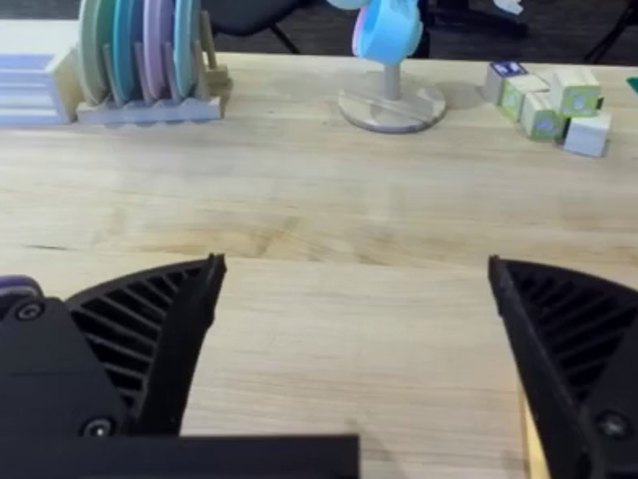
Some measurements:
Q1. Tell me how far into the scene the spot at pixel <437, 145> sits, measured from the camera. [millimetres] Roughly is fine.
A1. 507 millimeters.

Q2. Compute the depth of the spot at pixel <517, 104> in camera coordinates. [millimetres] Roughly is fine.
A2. 521 millimeters.

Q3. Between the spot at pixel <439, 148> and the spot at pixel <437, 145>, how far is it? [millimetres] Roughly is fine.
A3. 6 millimeters.

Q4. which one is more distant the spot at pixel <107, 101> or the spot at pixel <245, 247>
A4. The spot at pixel <107, 101>.

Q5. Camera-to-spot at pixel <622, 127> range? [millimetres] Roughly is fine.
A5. 521 millimeters.

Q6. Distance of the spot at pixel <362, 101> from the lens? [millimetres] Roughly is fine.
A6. 550 millimeters.

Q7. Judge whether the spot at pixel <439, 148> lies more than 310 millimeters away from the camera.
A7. Yes.

